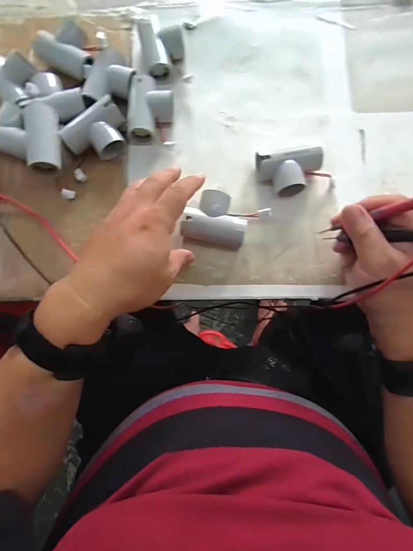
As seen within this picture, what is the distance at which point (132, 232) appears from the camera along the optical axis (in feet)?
0.86

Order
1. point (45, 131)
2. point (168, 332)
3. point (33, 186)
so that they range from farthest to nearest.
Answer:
point (168, 332), point (33, 186), point (45, 131)

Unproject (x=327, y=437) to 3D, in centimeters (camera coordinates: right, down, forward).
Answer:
(12.1, 16.2, 30.2)

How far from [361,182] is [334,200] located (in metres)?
0.04

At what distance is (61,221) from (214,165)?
0.20 meters

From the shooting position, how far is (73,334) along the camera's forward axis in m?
0.25

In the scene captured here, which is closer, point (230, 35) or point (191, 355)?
point (230, 35)

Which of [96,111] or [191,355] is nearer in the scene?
[96,111]

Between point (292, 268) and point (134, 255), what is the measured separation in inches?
7.51

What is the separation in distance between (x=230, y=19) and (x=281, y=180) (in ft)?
0.84

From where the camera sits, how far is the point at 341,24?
420mm

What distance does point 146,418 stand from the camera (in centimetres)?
31.5

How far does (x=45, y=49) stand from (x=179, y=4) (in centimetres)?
19.7

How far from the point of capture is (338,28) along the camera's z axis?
418 millimetres

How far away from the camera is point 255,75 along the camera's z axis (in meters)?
0.40

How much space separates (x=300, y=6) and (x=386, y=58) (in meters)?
0.14

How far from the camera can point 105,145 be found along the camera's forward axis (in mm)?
360

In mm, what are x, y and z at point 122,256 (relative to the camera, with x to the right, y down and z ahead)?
(-71, -16, 253)

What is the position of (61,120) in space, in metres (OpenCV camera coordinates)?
(-0.174, -0.187, 0.363)

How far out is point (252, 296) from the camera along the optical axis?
14.11 inches

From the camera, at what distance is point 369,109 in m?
0.40

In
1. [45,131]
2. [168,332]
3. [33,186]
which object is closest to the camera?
[45,131]
